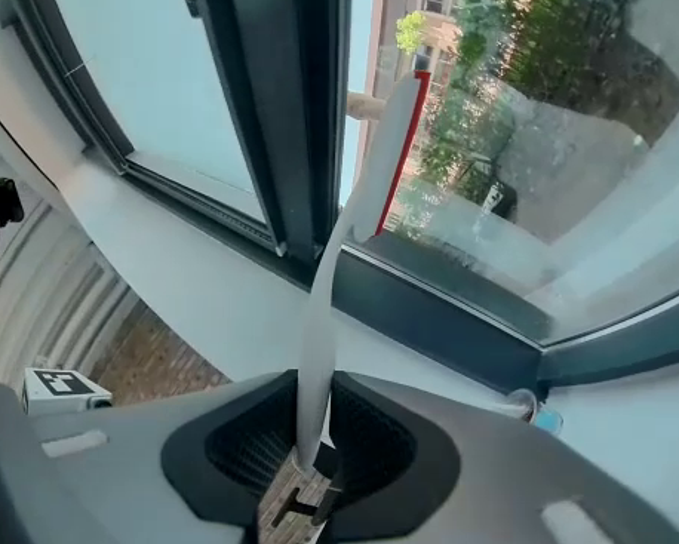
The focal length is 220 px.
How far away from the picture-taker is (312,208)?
343 mm

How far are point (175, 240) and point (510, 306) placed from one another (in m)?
0.873

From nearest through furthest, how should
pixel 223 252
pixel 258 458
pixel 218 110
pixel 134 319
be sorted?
pixel 258 458, pixel 218 110, pixel 223 252, pixel 134 319

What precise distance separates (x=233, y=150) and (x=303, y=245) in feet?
0.809

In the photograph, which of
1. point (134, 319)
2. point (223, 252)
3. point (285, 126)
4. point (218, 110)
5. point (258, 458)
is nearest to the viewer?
point (258, 458)

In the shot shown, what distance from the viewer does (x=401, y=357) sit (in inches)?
18.38

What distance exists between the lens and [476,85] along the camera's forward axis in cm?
18.0

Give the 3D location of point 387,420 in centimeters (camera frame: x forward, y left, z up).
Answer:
(6.8, -1.7, -5.0)

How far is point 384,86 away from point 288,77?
126 millimetres

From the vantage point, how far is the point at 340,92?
22.8 cm

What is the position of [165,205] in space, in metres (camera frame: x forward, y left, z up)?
(0.570, 0.542, 0.210)

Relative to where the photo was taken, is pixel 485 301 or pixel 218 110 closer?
pixel 218 110

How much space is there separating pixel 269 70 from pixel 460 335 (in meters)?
0.548

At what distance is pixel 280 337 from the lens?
1.537 feet

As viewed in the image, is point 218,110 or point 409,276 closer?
point 218,110

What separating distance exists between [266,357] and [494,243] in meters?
0.490

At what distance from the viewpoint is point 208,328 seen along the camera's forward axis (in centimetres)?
46.0

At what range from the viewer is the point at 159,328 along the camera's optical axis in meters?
1.560

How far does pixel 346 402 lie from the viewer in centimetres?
8.7

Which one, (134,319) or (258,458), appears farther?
(134,319)

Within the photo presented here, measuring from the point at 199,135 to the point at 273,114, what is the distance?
1.083ft

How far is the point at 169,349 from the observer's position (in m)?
1.500

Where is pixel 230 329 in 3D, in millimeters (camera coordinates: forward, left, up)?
(464, 245, -132)
